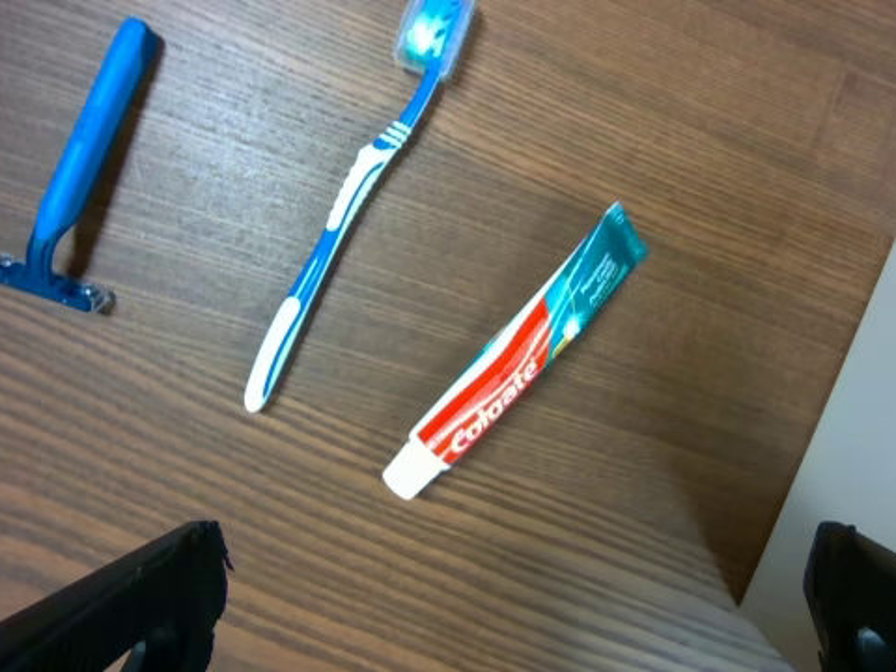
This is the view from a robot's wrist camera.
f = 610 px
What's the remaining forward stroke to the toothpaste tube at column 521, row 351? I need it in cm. Still 14.0cm.
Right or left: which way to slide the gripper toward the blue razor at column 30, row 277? I'd say left.
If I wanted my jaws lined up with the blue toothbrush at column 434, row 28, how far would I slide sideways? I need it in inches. 1.3in to the left or so.
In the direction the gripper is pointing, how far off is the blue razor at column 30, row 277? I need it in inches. Approx. 5.5in.
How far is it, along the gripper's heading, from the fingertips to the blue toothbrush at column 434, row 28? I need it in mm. 192mm forward.
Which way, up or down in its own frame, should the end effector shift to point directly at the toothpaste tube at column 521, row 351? Move down.
